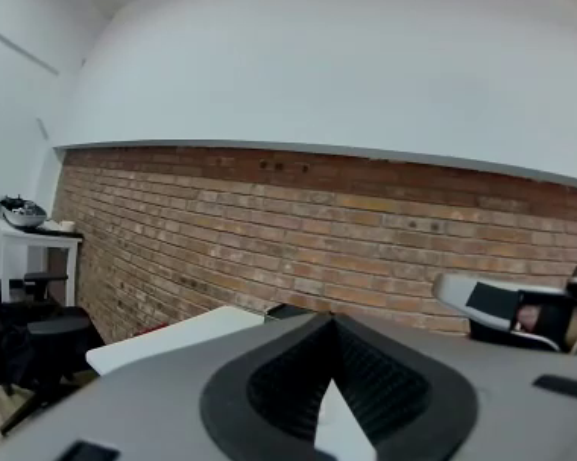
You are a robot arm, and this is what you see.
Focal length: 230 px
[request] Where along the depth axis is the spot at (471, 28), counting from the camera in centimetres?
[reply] 55.9
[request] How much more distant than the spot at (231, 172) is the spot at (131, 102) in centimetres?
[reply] 16.0
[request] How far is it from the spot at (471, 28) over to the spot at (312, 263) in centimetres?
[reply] 125.3
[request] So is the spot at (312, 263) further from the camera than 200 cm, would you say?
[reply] No
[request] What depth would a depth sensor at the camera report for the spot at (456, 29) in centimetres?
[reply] 58.7
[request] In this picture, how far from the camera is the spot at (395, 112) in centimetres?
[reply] 68.4
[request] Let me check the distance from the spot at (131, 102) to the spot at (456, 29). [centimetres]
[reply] 184.3
